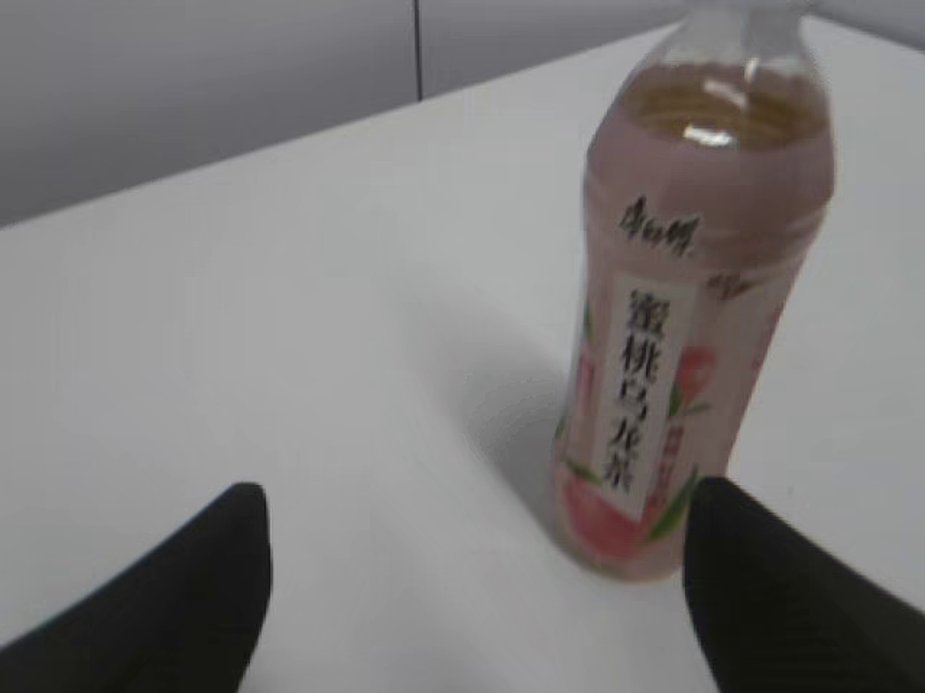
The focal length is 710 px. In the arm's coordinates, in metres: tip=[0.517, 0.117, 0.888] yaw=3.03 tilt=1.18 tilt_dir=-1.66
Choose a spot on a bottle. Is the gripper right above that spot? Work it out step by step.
Bottle: at (680, 316)
Going straight down, the gripper lands: below the picture
Offset right in the picture ≈ 0.053 m
Offset up in the picture ≈ 0.074 m
Picture right, in the arm's axes = (cos(yaw), sin(yaw)) = (cos(3.03), sin(3.03)) = (-0.994, 0.111)
Picture up, in the arm's axes = (-sin(yaw), cos(yaw)) = (-0.111, -0.994)
Move = offset right * picture right + offset up * picture up = 0.053 * (-0.994, 0.111) + 0.074 * (-0.111, -0.994) = (-0.061, -0.068) m
Goal = tip + move = (0.517, 0.117) + (-0.061, -0.068) = (0.456, 0.049) m
Length of the move = sqrt((-0.061)^2 + (-0.068)^2) = 0.091 m
Lined up (within 0.02 m)? 0.091 >= 0.02, so no
